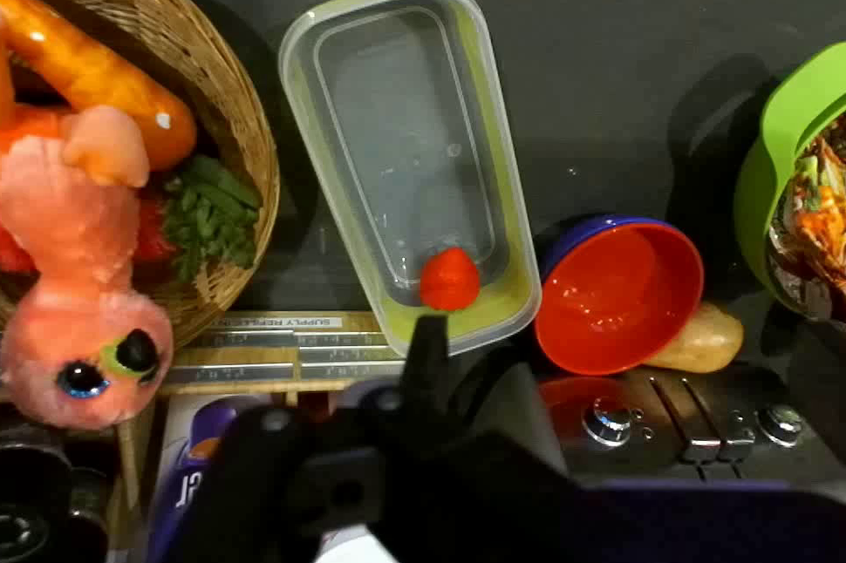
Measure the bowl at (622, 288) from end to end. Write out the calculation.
Real size: about 13.9 cm
Edge pixels: (550, 360), (684, 235)
Apparent size = sqrt((684 - 550)^2 + (360 - 235)^2) = 183 px
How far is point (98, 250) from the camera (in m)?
0.327
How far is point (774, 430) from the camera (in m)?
0.535
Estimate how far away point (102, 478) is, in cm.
42.9
